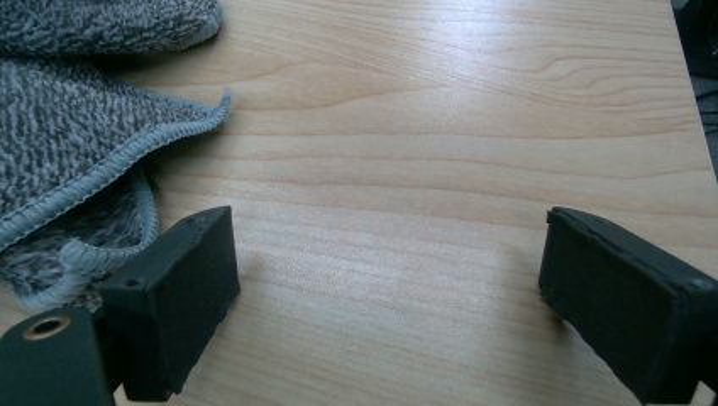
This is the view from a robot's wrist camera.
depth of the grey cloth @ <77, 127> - 10 cm
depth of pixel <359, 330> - 9 cm
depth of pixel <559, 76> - 14 cm
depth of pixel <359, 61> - 14 cm
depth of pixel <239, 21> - 15 cm
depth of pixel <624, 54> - 14 cm
